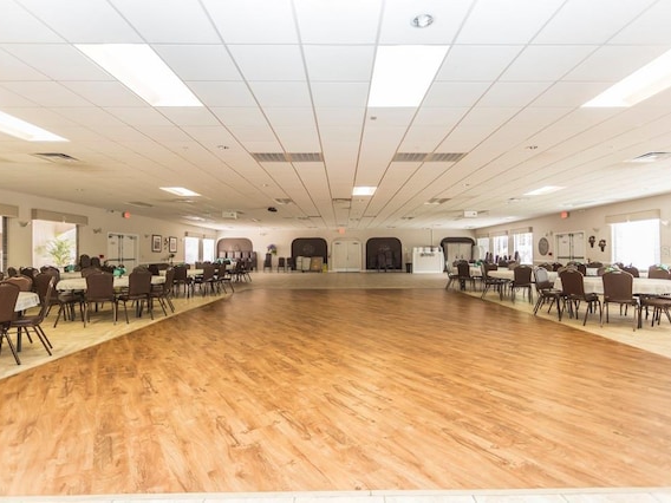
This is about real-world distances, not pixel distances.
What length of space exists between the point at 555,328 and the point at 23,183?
37.6 ft

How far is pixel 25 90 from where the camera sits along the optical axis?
3.68 meters

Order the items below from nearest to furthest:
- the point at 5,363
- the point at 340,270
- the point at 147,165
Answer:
the point at 5,363 → the point at 147,165 → the point at 340,270

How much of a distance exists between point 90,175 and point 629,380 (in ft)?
30.7

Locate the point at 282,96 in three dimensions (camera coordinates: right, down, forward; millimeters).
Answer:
(-539, -1611, 3769)

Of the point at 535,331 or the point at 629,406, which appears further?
the point at 535,331

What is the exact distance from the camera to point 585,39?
8.83 ft

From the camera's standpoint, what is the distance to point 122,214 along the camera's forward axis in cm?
1410

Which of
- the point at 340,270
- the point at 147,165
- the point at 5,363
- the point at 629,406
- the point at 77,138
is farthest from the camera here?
the point at 340,270

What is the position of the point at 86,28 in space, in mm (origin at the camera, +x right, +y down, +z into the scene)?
(-1791, -1609, 2678)

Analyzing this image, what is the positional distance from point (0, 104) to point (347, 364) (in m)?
4.72

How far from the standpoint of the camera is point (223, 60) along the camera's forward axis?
3.10 m

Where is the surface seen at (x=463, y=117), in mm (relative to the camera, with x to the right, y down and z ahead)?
(1551, -1617, 4300)

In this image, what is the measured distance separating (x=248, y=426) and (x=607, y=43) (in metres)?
4.01

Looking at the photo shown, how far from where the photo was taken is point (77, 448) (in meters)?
2.42

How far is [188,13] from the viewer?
248 cm

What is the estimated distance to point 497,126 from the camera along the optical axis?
4588 millimetres

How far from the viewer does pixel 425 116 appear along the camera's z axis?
4.27 metres

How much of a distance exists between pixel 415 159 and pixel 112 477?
18.8 ft

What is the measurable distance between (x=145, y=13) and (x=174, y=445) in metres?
2.90

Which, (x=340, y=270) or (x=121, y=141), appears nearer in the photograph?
(x=121, y=141)

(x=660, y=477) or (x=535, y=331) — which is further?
(x=535, y=331)

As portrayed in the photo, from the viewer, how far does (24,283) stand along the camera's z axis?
5028 millimetres
